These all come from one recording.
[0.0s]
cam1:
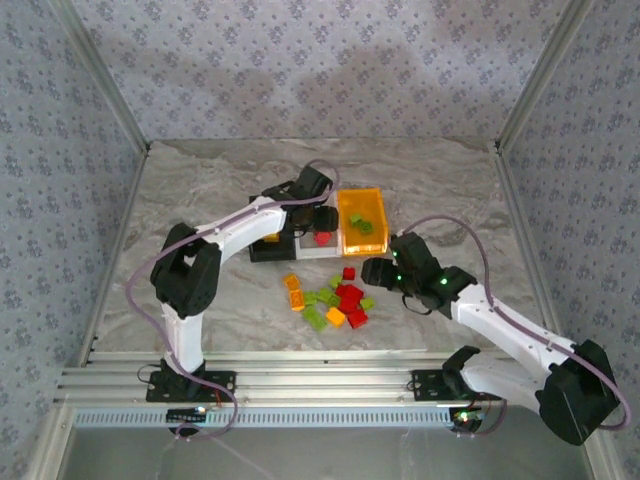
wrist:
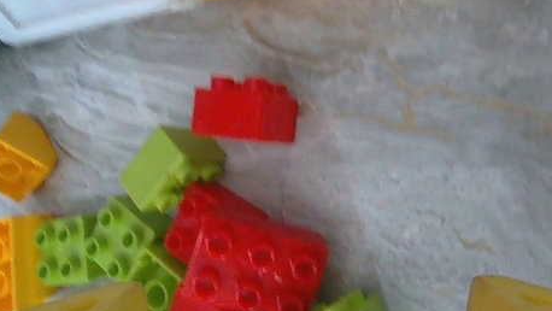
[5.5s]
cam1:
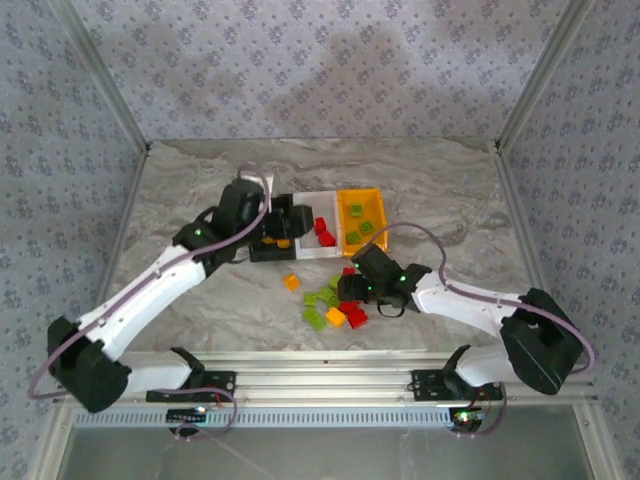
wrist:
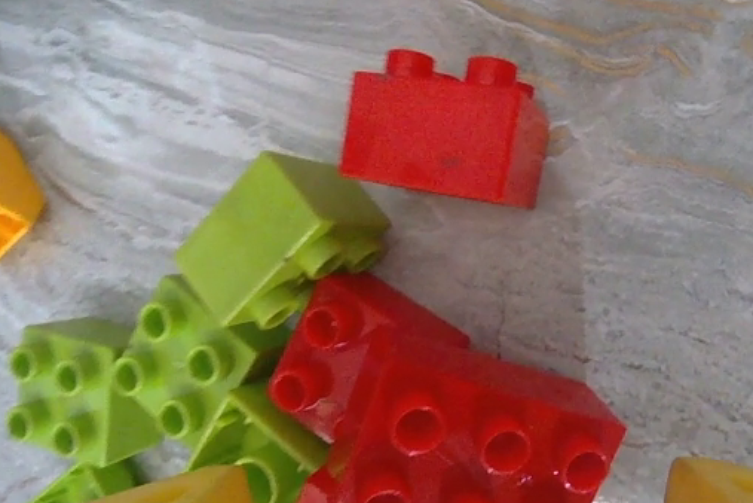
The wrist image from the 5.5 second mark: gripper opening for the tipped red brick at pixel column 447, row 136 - 2cm
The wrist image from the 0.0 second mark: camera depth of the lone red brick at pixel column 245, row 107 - 18cm
